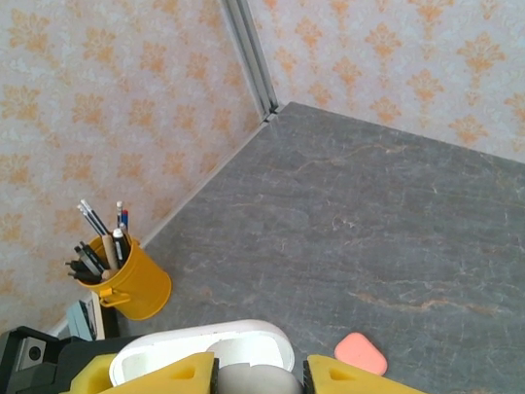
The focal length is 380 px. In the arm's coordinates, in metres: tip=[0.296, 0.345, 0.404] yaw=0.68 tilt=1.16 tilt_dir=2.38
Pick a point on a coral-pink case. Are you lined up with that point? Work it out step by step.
Coral-pink case: pixel (362, 353)
Spot straight below the gripper: (265, 373)
Offset right in the image ≈ 0.010 m
Offset up in the image ≈ 0.138 m
Image right, in the arm's axes = (cos(yaw), sin(yaw)) = (cos(0.68), sin(0.68)) = (0.778, 0.629)
Image up, in the arm's axes = (-sin(yaw), cos(yaw)) = (-0.629, 0.778)
Move = offset right × image right + offset up × image up = 0.010 × (0.778, 0.629) + 0.138 × (-0.629, 0.778) = (-0.079, 0.114) m
Target = tip + move = (0.296, 0.345) + (-0.079, 0.114) = (0.217, 0.459) m
Length of the move = √((-0.079)² + 0.114²) = 0.139 m
Lined up (within 0.02 m)? 0.139 ≥ 0.02, so no
